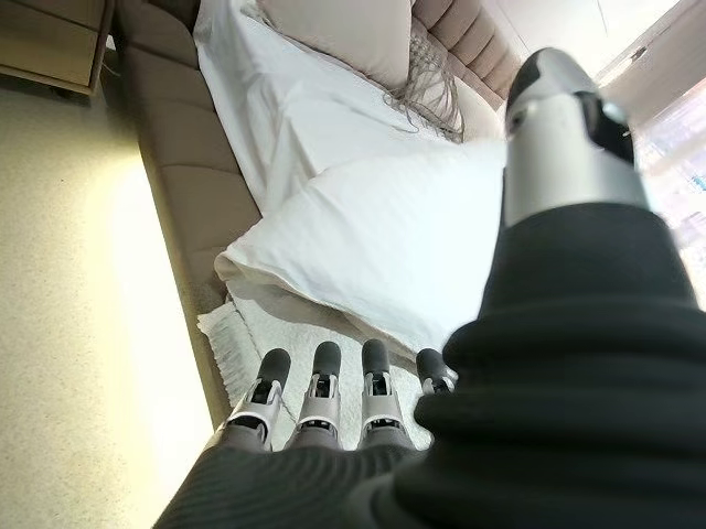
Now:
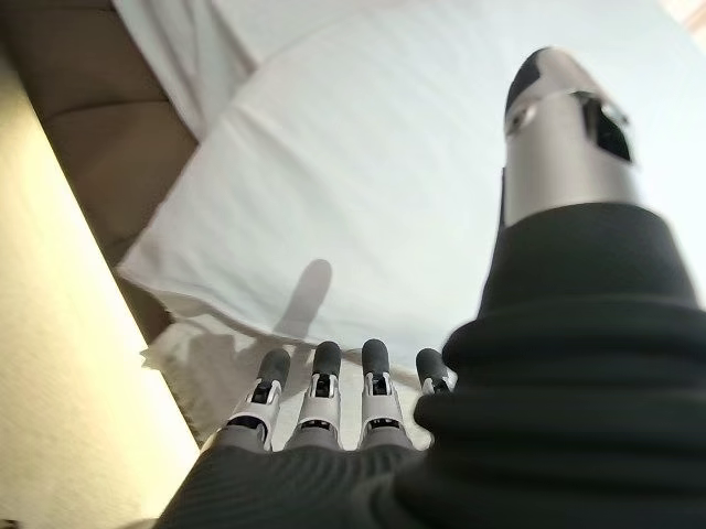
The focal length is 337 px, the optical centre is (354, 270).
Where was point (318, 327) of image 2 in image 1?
[338, 297]
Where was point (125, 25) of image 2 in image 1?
[222, 125]
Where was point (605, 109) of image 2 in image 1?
on the gripper
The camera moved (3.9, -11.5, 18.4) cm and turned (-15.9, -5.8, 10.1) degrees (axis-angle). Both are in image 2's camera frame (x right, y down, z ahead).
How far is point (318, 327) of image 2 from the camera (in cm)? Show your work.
In image 1: (338, 297)
Lens distortion: small
Corrected for the turn = (338, 297) rotated by (15.9, 5.8, -10.1) degrees = (369, 202)
Disparity in y = 202 - 327 = -125 px
Pixels from centre = 202 - 270 = -68 px
Depth = (focal length × move down - pixels from centre × move ahead) / disparity = (337 × (-11.5) - (-68) × 18.4) / (-125) = (-3875.5 - (-1251.2)) / (-125) = -2624.3 / (-125) = 21.0 cm
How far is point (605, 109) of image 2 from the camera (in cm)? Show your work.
In image 1: it moves with the camera, so can't triangulate
Estimated depth ≈ 6.0 cm
